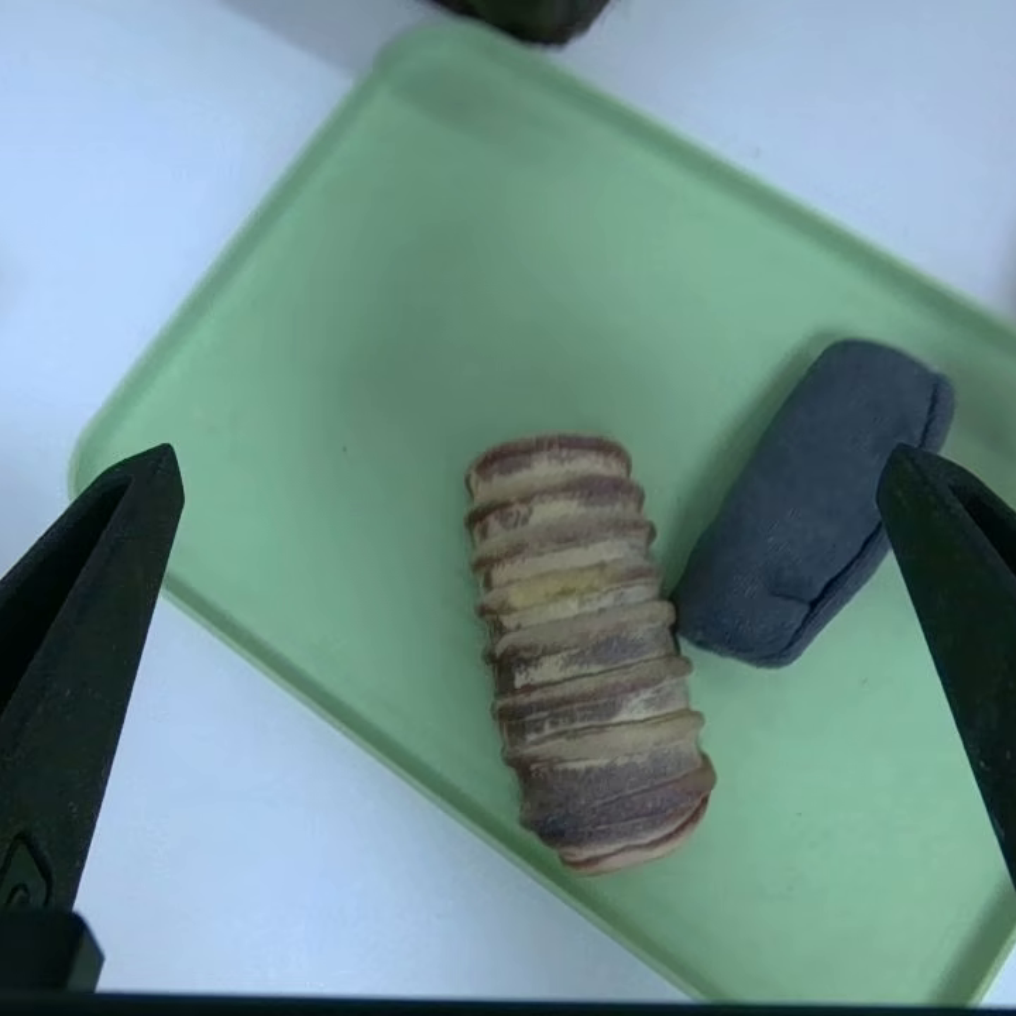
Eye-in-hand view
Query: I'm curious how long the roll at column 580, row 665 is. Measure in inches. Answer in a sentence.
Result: I make the roll at column 580, row 665 about 5.8 inches.
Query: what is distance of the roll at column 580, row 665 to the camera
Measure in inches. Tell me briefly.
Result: 11.8 inches from the camera.
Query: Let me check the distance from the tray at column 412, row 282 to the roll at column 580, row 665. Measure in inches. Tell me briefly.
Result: roughly 6.9 inches
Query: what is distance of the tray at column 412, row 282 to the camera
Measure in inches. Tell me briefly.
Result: 14.9 inches, roughly.
